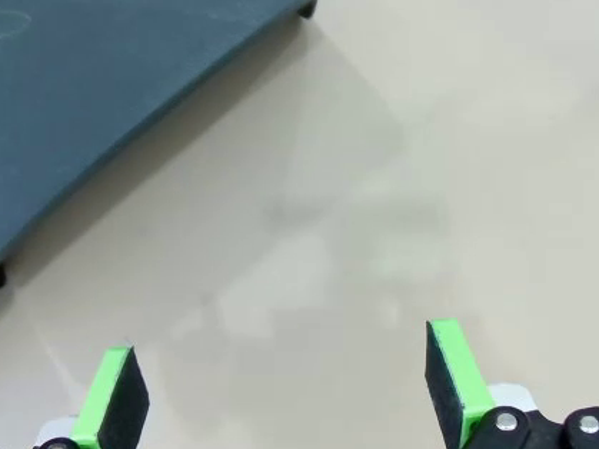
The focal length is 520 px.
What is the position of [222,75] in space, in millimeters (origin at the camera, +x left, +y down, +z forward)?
(40, -78, 262)

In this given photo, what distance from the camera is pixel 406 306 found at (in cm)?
24.6

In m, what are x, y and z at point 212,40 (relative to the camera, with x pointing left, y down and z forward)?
(0.035, -0.074, 0.197)

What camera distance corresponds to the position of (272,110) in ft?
0.85

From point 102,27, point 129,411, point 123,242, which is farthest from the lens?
point 123,242

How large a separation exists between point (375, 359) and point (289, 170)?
102mm

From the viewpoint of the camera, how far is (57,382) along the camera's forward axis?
264mm

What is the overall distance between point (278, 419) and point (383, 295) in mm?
82

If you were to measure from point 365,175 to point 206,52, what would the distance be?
0.323 ft

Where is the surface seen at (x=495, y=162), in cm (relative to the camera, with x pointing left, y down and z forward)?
(-9.8, -3.0, 24.5)

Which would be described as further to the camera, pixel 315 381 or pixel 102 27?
pixel 315 381

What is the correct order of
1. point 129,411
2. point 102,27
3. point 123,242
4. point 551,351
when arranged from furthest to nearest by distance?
point 123,242, point 551,351, point 102,27, point 129,411

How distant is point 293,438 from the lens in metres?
0.25

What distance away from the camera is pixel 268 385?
0.25 metres

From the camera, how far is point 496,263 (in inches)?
9.54

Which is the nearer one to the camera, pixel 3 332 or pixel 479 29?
pixel 479 29

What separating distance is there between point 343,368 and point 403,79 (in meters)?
0.15

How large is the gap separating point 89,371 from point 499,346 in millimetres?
216

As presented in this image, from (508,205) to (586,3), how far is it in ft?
0.42

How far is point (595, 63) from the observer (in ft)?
0.79

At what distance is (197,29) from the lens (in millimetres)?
197

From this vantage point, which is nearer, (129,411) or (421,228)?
(129,411)

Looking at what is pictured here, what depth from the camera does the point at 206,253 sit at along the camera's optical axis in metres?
0.26
